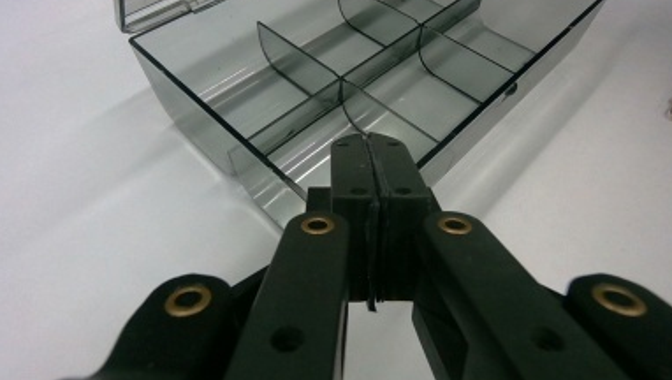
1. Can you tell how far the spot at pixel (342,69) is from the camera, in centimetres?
About 21.0 centimetres from the camera.
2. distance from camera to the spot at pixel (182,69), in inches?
About 7.0 inches from the camera.
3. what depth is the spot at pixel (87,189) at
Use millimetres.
That's 167 millimetres.
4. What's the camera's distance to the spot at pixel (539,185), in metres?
Around 0.170 metres.
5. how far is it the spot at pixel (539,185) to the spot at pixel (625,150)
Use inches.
2.1 inches
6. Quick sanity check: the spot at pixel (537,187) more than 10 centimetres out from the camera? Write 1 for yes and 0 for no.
1
